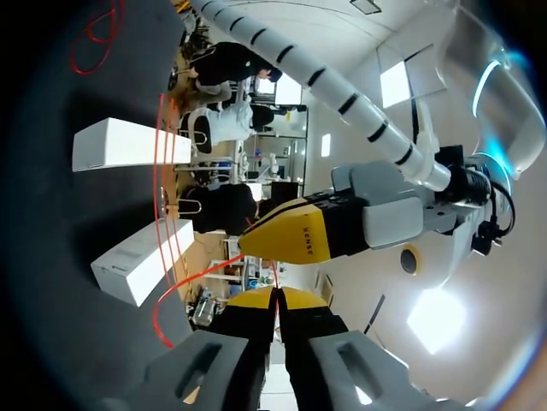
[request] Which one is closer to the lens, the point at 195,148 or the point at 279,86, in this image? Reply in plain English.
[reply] Going with the point at 195,148.
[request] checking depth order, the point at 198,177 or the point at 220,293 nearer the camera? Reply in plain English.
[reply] The point at 198,177 is closest.
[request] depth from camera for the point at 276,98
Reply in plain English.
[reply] It's about 2.07 meters away.
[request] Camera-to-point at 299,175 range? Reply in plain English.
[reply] Around 5.79 meters.
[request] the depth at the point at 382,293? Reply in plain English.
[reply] Approximately 1.93 meters.
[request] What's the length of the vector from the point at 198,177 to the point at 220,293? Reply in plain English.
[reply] ~2.96 meters
